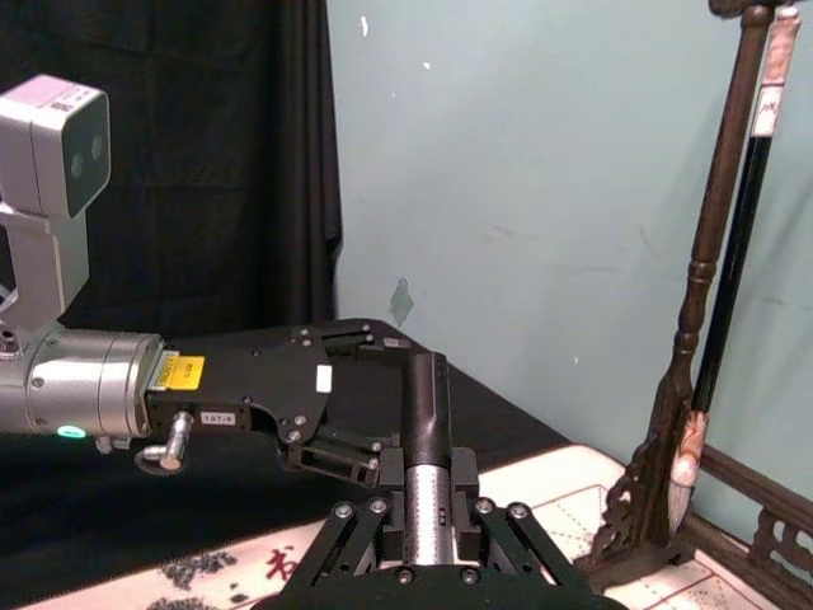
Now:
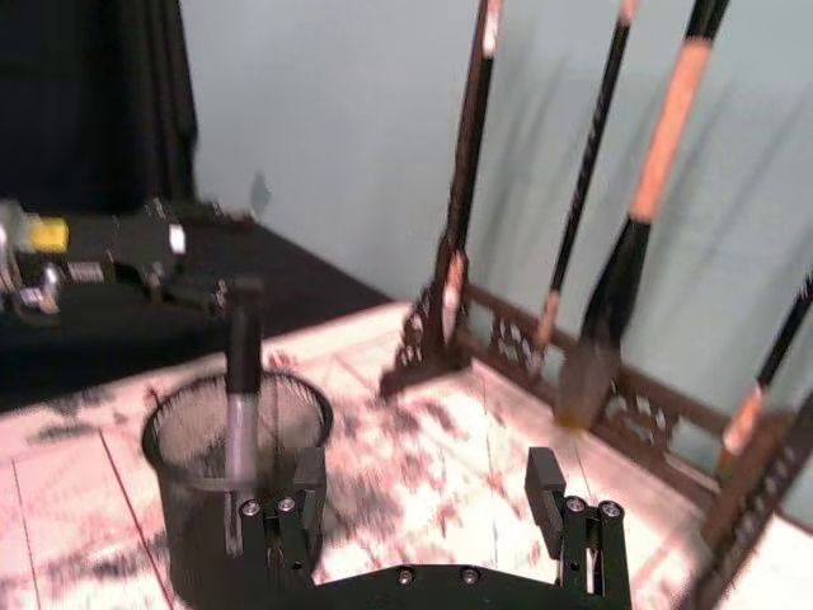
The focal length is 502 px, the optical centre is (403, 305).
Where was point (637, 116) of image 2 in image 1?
out of view
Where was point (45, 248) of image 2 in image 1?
[178, 391]
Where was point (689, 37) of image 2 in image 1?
out of view
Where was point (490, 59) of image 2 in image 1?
[762, 140]
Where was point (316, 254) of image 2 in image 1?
[464, 372]
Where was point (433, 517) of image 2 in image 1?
out of view
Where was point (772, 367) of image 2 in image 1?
out of view
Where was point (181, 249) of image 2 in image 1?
[323, 392]
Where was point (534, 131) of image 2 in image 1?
[782, 233]
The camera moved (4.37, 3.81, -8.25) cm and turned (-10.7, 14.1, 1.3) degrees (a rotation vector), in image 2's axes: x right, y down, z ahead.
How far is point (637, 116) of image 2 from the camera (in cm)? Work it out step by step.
In image 1: out of view, so can't triangulate
Depth ≈ 36.7 cm
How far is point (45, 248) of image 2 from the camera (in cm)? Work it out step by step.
In image 1: (178, 391)
Lens distortion: small
Without the rotation = (178, 391) rotated by (10.7, -14.1, -1.3) degrees = (14, 309)
Disparity in y = 309 − 248 = 61 px
Pixels from centre = 309 − 305 = 4 px
Depth = (focal length × move down − pixels from centre × move ahead) / disparity = (502 × 3.81 − 4 × (-8.25)) / 61 = (1912.62 − (-33)) / 61 = 1945.62 / 61 = 31.9 cm
